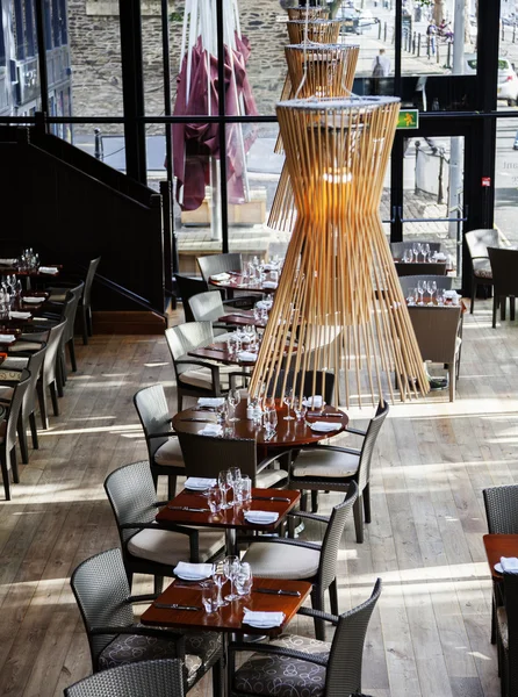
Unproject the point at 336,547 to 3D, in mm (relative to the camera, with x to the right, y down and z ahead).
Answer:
(424, 1094, 6328)

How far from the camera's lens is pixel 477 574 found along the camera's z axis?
7.42m

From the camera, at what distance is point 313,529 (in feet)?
26.6

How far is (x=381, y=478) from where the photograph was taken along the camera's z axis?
29.7 ft

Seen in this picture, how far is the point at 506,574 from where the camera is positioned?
545cm

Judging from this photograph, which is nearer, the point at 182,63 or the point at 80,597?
the point at 80,597

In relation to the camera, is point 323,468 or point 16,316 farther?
point 16,316

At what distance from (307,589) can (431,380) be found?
5895 millimetres

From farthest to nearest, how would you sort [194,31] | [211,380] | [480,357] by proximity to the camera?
[194,31]
[480,357]
[211,380]

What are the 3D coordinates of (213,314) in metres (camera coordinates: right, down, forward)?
(-0.46, -0.34, 11.51)

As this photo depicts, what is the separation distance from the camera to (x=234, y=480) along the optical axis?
6.40 metres

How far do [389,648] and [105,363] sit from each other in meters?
6.60

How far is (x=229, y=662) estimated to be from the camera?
556cm

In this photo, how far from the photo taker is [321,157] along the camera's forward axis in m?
3.60

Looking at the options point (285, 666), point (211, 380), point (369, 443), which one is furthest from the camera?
point (211, 380)

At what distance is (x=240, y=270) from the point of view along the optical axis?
44.2 feet

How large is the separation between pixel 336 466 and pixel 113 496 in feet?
5.89

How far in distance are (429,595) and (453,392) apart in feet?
13.2

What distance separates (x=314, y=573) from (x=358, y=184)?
3153 mm

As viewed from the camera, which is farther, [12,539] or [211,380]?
[211,380]

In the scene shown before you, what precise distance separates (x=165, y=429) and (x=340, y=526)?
2.34 m

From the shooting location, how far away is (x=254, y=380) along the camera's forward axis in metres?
4.04

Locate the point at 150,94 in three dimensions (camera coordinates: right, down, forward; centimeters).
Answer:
(-139, -325, 1475)
